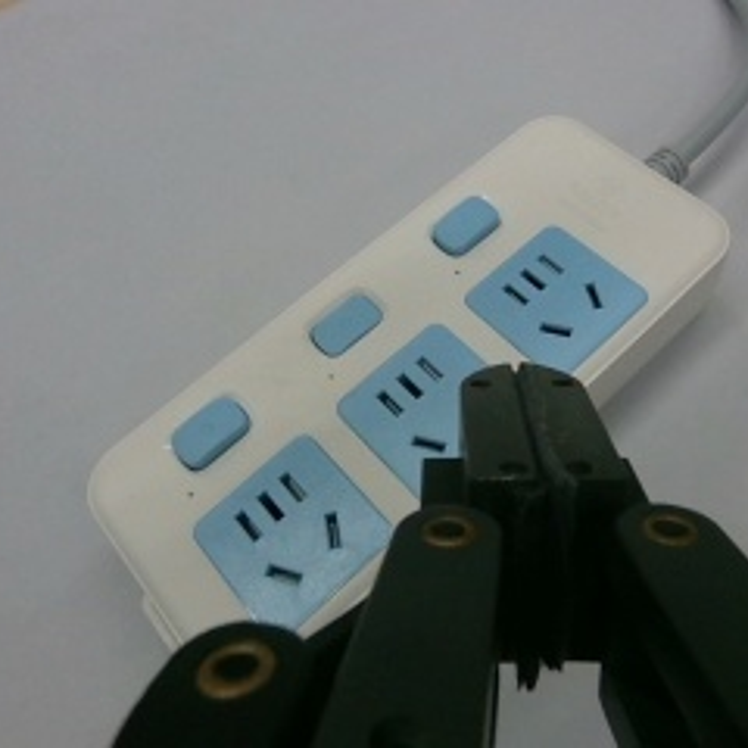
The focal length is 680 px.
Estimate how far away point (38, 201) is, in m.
0.243
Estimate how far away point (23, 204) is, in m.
0.244
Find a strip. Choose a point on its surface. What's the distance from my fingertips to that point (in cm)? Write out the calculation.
Where the fingertips would meet: pixel (519, 419), depth ≈ 11.4 cm
Strip: pixel (269, 375), depth ≈ 16.8 cm
Ahead = object depth - fingertip depth = 16.8 - 11.4 = 5.4 cm
Right of the fingertips ≈ -5.7 cm
Down from the fingertips ≈ -0.7 cm
Total distance = sqrt(ahead^2 + right^2 + down^2) = sqrt(5.4^2 + (-5.7)^2 + (-0.7)^2) = 7.9 cm
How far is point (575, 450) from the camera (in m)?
0.088
